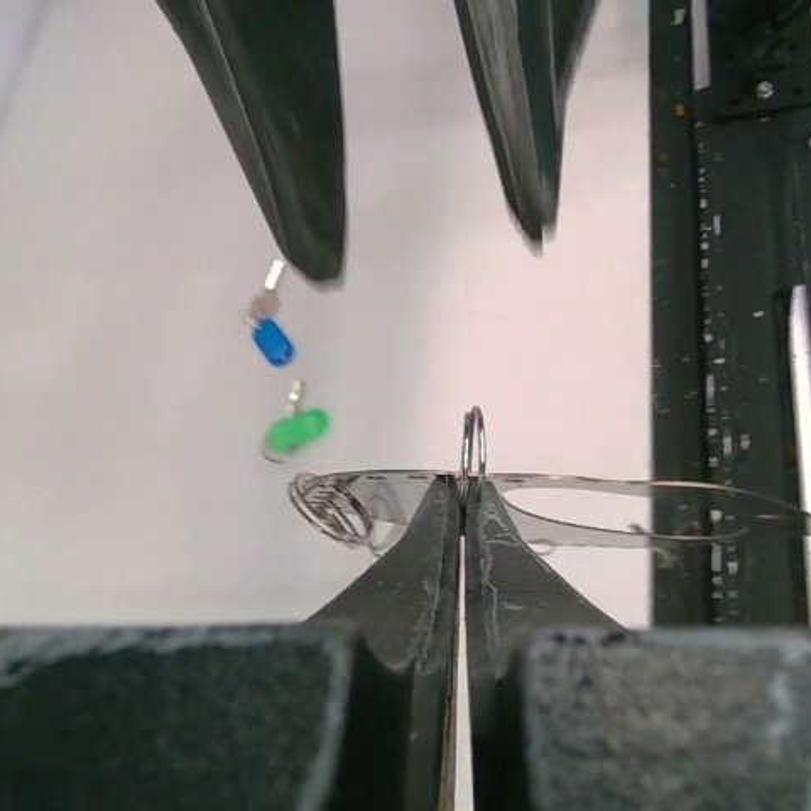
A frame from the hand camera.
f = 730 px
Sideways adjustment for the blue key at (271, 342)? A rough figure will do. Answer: 15 cm left.
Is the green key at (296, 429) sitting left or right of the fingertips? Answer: Left.
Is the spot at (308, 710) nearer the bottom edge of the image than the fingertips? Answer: Yes.
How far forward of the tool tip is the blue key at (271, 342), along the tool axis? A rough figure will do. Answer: Roughly 32 cm.
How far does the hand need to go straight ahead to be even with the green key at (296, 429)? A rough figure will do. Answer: Roughly 24 cm.
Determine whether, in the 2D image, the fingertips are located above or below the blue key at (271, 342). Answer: Below.
